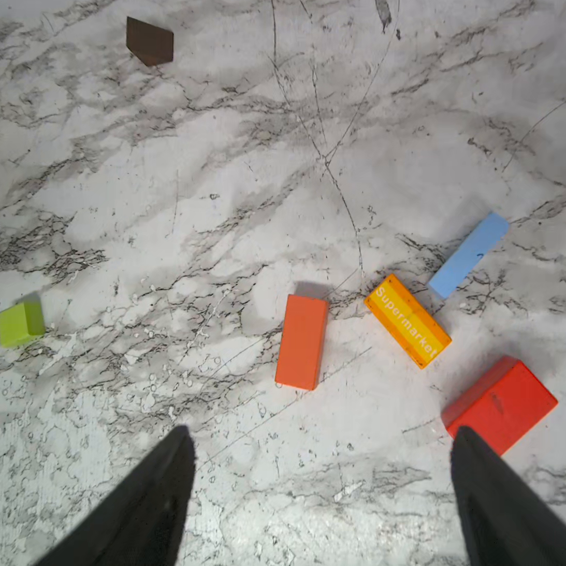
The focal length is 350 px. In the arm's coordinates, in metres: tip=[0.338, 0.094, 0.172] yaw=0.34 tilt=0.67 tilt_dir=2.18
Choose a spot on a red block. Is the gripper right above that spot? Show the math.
Red block: pixel (501, 405)
Spot straight below the gripper: (367, 365)
Offset right in the picture ≈ 0.080 m
Offset up in the picture ≈ -0.016 m
Picture right, in the arm's axes = (cos(yaw), sin(yaw)) = (cos(0.34), sin(0.34)) = (0.943, 0.333)
Picture up, in the arm's axes = (-sin(yaw), cos(yaw)) = (-0.333, 0.943)
Move = offset right * picture right + offset up * picture up = 0.080 * (0.943, 0.333) + (-0.016) * (-0.333, 0.943) = (0.081, 0.012) m
New position = tip + move = (0.338, 0.094) + (0.081, 0.012) = (0.419, 0.106) m
Distance to move = sqrt(0.081^2 + 0.012^2) = 0.082 m
Lined up (within 0.02 m)? 0.082 >= 0.02, so no
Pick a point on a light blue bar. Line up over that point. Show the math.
Light blue bar: pixel (468, 255)
Spot straight below the gripper: (367, 365)
Offset right in the picture ≈ 0.068 m
Offset up in the picture ≈ 0.069 m
Picture right, in the arm's axes = (cos(yaw), sin(yaw)) = (cos(0.34), sin(0.34)) = (0.943, 0.333)
Picture up, in the arm's axes = (-sin(yaw), cos(yaw)) = (-0.333, 0.943)
Move = offset right * picture right + offset up * picture up = 0.068 * (0.943, 0.333) + 0.069 * (-0.333, 0.943) = (0.041, 0.088) m
New position = tip + move = (0.338, 0.094) + (0.041, 0.088) = (0.379, 0.182) m
Distance to move = sqrt(0.041^2 + 0.088^2) = 0.097 m
Lined up to begin with (within 0.02 m)? 0.097 >= 0.02, so no
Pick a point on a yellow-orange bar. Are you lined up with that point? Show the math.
Yellow-orange bar: pixel (407, 320)
Spot straight below the gripper: (367, 365)
Offset right in the picture ≈ 0.029 m
Offset up in the picture ≈ 0.031 m
Picture right, in the arm's axes = (cos(yaw), sin(yaw)) = (cos(0.34), sin(0.34)) = (0.943, 0.333)
Picture up, in the arm's axes = (-sin(yaw), cos(yaw)) = (-0.333, 0.943)
Move = offset right * picture right + offset up * picture up = 0.029 * (0.943, 0.333) + 0.031 * (-0.333, 0.943) = (0.017, 0.039) m
New position = tip + move = (0.338, 0.094) + (0.017, 0.039) = (0.355, 0.133) m
Distance to move = sqrt(0.017^2 + 0.039^2) = 0.043 m
Lined up (within 0.02 m)? 0.043 >= 0.02, so no
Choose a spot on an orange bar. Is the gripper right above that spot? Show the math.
Orange bar: pixel (301, 342)
Spot straight below the gripper: (367, 365)
Offset right in the picture ≈ -0.045 m
Offset up in the picture ≈ 0.016 m
Picture right, in the arm's axes = (cos(yaw), sin(yaw)) = (cos(0.34), sin(0.34)) = (0.943, 0.333)
Picture up, in the arm's axes = (-sin(yaw), cos(yaw)) = (-0.333, 0.943)
Move = offset right * picture right + offset up * picture up = -0.045 * (0.943, 0.333) + 0.016 * (-0.333, 0.943) = (-0.048, 0.000) m
New position = tip + move = (0.338, 0.094) + (-0.048, 0.000) = (0.290, 0.094) m
Distance to move = sqrt((-0.048)^2 + 0.000^2) = 0.048 m
Lined up (within 0.02 m)? 0.048 >= 0.02, so no
